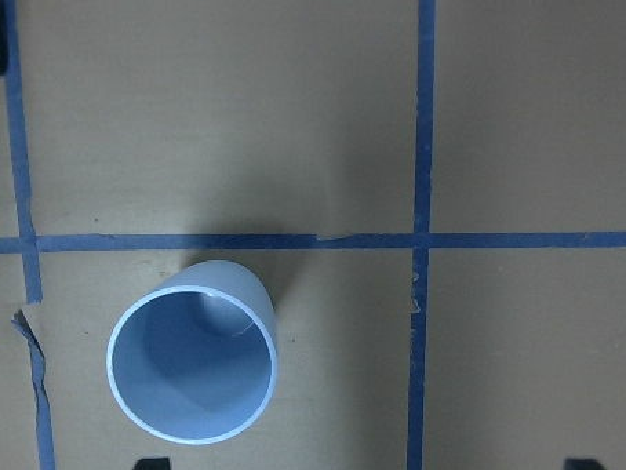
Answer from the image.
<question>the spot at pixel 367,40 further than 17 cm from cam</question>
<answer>yes</answer>
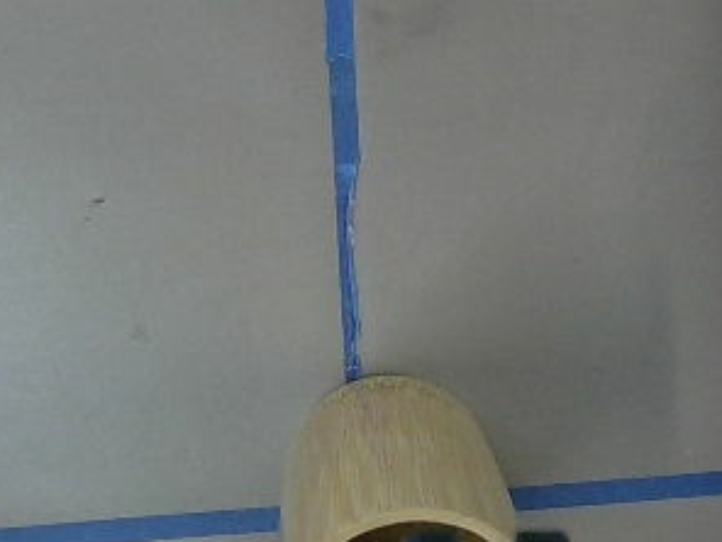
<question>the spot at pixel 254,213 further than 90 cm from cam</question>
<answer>no</answer>
